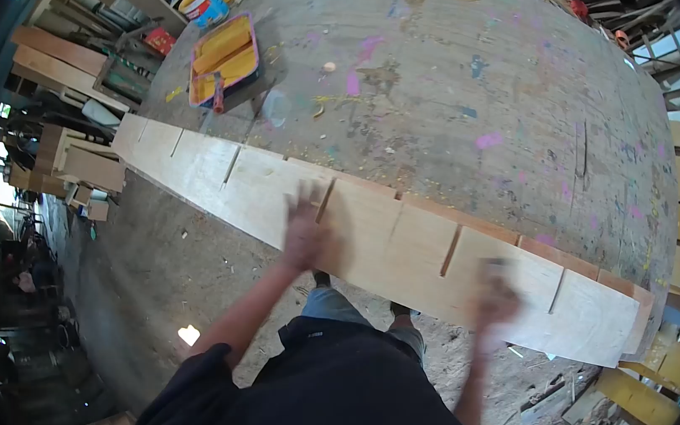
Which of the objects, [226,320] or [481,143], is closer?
[226,320]

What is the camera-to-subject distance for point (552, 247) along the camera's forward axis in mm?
450

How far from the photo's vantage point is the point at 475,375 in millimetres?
375

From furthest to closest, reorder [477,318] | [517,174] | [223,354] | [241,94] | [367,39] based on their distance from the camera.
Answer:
1. [241,94]
2. [367,39]
3. [517,174]
4. [477,318]
5. [223,354]

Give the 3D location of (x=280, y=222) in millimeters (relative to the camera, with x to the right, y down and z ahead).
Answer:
(-137, 24, 584)

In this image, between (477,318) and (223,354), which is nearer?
(223,354)

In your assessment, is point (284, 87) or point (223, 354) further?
point (284, 87)

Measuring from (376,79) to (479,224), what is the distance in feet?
1.489

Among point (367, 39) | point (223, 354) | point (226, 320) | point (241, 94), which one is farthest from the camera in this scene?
point (241, 94)

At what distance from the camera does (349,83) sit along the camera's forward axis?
634 millimetres

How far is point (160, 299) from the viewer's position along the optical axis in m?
1.628

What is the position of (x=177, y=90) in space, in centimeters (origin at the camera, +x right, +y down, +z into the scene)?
(-68.7, -51.2, 84.2)

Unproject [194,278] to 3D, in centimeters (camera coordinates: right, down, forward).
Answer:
(-108.0, 49.6, 165.0)

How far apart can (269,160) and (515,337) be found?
0.704 meters

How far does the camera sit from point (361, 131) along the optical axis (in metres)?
0.609

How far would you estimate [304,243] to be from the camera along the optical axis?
19.93 inches

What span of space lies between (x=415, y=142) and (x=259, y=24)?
2.500 ft

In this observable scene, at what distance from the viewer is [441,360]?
1236 mm

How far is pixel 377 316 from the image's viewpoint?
1.317 m

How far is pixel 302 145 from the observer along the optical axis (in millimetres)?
648

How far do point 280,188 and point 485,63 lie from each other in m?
0.666

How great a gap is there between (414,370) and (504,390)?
1.434 metres

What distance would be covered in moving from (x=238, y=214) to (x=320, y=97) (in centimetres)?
38.0
